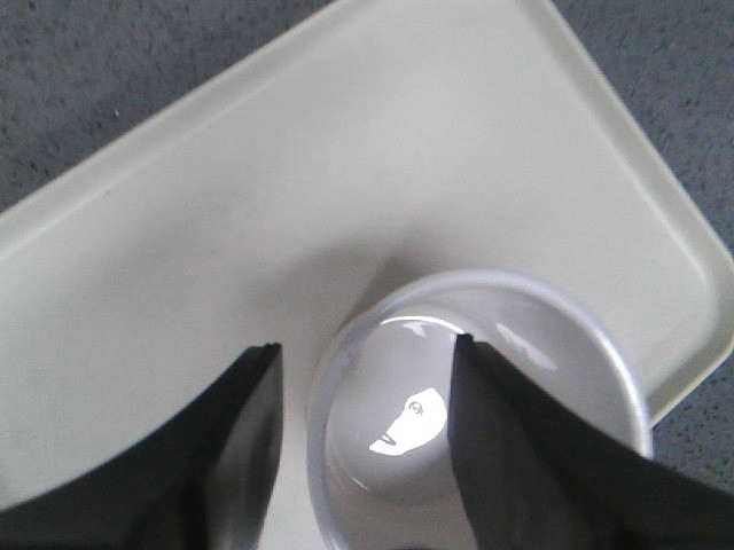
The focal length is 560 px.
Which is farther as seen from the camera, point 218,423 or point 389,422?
point 389,422

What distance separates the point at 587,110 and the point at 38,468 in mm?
272

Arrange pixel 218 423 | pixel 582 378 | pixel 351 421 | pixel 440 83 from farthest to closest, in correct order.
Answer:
1. pixel 440 83
2. pixel 351 421
3. pixel 582 378
4. pixel 218 423

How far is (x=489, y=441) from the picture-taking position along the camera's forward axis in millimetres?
99

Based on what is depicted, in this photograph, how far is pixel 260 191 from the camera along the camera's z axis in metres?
0.23

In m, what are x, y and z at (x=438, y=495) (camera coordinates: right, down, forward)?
(0.028, 0.099, 0.227)

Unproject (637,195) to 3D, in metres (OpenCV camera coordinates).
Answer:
(0.124, -0.025, 0.260)

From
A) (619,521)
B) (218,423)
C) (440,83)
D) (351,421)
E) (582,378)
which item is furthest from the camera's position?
(440,83)

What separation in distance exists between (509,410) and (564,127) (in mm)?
199

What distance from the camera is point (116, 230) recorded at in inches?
8.83

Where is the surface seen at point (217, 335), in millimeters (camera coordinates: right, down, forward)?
(-60, 34, 226)

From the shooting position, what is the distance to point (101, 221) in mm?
224

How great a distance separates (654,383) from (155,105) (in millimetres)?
244

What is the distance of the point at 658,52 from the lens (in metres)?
0.28

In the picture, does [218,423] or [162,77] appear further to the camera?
[162,77]

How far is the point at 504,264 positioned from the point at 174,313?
0.14 meters

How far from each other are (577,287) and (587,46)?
0.12m

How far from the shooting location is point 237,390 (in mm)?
97

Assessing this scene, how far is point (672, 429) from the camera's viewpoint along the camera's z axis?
0.823ft

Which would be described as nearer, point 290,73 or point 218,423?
point 218,423

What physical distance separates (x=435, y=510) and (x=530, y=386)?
0.487 ft

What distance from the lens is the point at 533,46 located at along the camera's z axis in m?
0.26

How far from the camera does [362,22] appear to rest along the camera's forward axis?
24.7 centimetres
